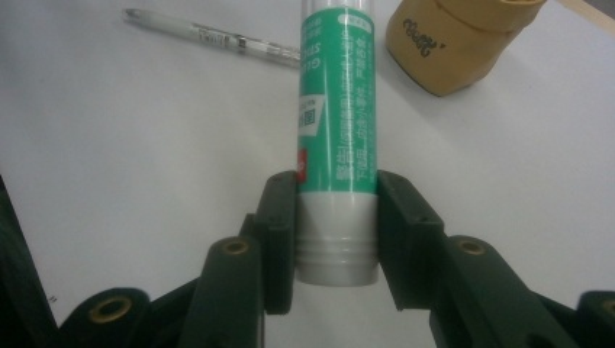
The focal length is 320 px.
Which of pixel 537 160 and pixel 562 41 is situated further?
pixel 562 41

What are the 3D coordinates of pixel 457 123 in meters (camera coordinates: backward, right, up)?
(-0.229, 0.110, 0.037)

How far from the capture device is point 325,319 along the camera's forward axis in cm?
15.2

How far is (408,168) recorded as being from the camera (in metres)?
0.203

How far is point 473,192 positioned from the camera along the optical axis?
20.1 cm

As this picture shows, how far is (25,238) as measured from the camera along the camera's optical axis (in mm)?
151

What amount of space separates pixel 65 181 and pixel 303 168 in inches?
6.08

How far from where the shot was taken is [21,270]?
144mm

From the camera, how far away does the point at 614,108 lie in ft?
0.868

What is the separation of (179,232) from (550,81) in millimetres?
317

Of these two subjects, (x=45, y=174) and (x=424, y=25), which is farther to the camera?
(x=424, y=25)

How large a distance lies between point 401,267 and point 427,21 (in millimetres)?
200

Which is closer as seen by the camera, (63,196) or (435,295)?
(435,295)

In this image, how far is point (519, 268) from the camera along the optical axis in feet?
0.585

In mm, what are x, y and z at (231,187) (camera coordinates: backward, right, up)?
(-179, -43, -8)

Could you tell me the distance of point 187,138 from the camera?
0.191 m

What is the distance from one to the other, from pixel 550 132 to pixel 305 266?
0.831ft
